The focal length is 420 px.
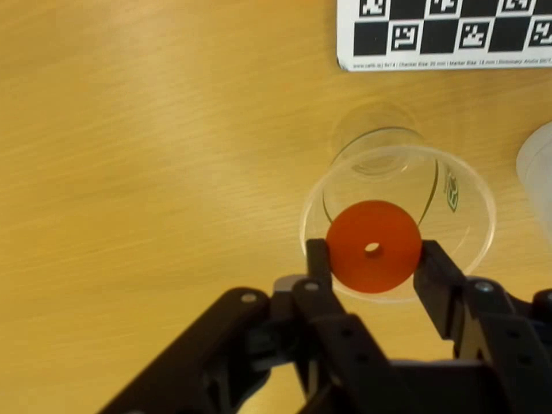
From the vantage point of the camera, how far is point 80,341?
17.52 inches

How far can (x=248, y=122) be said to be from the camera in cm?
29.6

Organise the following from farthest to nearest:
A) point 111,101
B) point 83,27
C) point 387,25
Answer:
point 111,101
point 83,27
point 387,25

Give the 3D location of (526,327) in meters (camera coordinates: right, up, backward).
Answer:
(0.059, -0.028, -0.096)

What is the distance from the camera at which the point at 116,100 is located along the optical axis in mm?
299

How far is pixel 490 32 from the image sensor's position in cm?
24.2

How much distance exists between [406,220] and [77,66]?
0.800ft

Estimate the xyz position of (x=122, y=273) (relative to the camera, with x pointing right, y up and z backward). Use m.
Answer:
(-0.138, -0.060, -0.387)

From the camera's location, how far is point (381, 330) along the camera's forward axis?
0.396m

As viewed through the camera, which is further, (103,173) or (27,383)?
(27,383)

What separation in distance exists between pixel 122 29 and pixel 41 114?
0.093 metres

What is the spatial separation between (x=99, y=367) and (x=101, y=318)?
3.14 inches

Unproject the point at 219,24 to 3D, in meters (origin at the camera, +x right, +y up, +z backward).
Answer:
(-0.035, 0.113, -0.264)

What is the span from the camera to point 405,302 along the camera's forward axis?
1.223 feet

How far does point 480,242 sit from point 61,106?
0.329 meters

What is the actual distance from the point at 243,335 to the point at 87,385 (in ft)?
1.524

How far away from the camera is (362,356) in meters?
0.088

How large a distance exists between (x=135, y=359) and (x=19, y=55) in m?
0.309

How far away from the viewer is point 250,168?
12.43 inches

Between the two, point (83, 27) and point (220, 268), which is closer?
point (83, 27)

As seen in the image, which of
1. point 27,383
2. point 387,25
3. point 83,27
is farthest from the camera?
point 27,383

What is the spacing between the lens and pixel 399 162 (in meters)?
0.297

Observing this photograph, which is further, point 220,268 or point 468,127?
point 220,268
